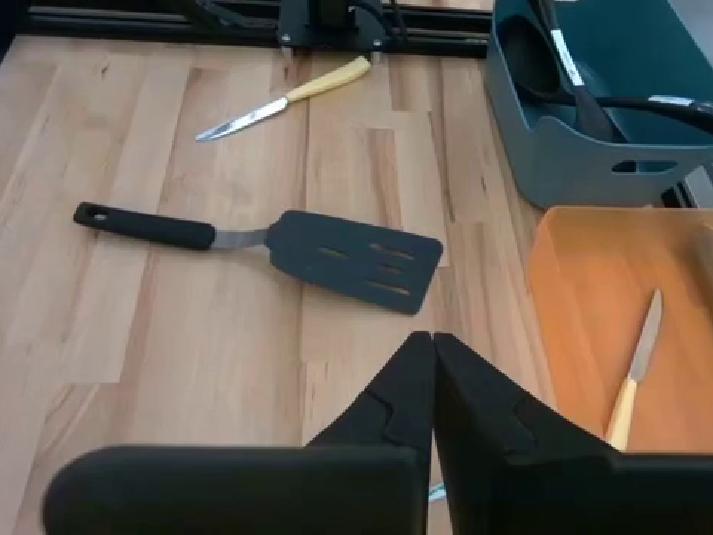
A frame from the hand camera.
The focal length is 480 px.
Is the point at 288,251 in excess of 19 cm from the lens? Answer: yes
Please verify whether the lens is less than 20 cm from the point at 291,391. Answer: no
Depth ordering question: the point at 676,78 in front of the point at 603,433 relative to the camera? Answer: no
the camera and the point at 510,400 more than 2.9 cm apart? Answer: yes
